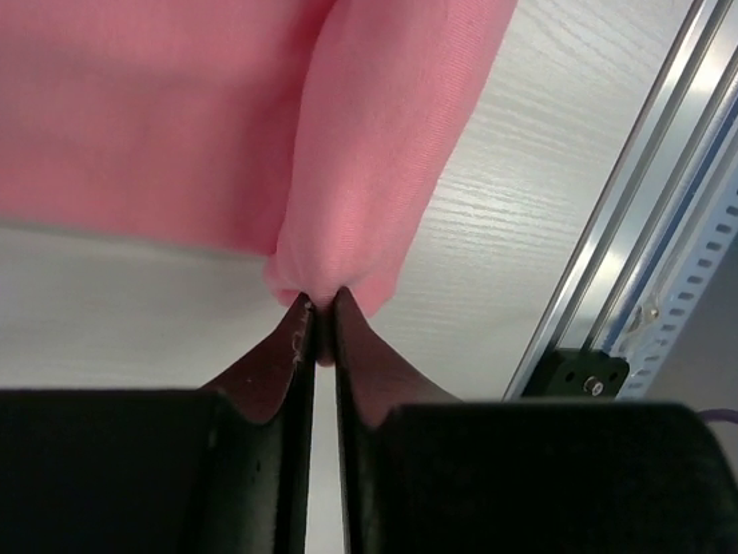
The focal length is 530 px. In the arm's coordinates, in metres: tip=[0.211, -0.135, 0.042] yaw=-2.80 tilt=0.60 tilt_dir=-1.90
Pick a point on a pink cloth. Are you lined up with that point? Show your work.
Pink cloth: pixel (249, 82)
Where the gripper would land, going straight down: (321, 300)
Error right in the image ≈ -0.009 m
Error up in the image ≈ 0.057 m
Image right, in the arm's axes = (cos(yaw), sin(yaw)) = (cos(-2.80), sin(-2.80)) = (-0.942, -0.335)
Image up, in the arm's axes = (-sin(yaw), cos(yaw)) = (0.335, -0.942)
Move = error right × image right + error up × image up = -0.009 × (-0.942, -0.335) + 0.057 × (0.335, -0.942) = (0.028, -0.051) m
New position = tip + move = (0.211, -0.135) + (0.028, -0.051) = (0.239, -0.186) m
Length of the move = √(0.028² + (-0.051)²) = 0.058 m
Lined up (within 0.02 m)? 0.058 ≥ 0.02, so no
